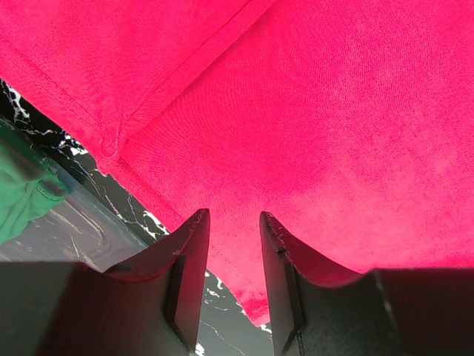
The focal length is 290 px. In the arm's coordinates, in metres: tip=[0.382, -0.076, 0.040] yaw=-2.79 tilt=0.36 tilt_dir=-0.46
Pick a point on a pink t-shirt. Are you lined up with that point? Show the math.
Pink t-shirt: pixel (320, 114)
Going straight down, the gripper lands at: (247, 187)
Error right in the image ~ 0.033 m
Error up in the image ~ 0.051 m
Image right, in the arm's axes = (cos(yaw), sin(yaw)) = (cos(-2.79), sin(-2.79)) = (-0.939, -0.344)
Image up, in the arm's axes = (-sin(yaw), cos(yaw)) = (0.344, -0.939)
Move = error right * image right + error up * image up = 0.033 * (-0.939, -0.344) + 0.051 * (0.344, -0.939) = (-0.013, -0.059) m
Goal = tip + move = (0.382, -0.076) + (-0.013, -0.059) = (0.369, -0.135) m
Distance to move = sqrt((-0.013)**2 + (-0.059)**2) = 0.060 m
Lined up (within 0.02 m)? 0.060 >= 0.02, so no
